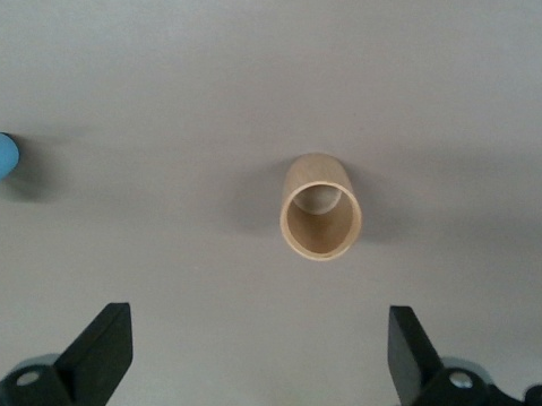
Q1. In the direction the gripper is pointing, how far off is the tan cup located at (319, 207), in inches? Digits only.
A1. 14.8

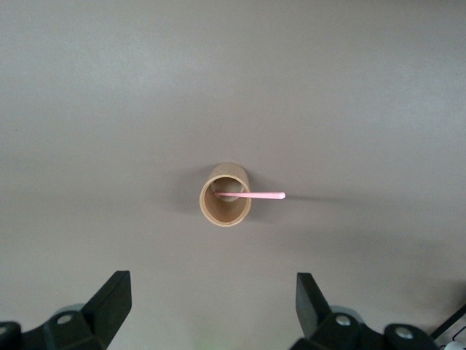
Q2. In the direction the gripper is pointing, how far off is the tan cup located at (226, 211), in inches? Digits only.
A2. 12.8

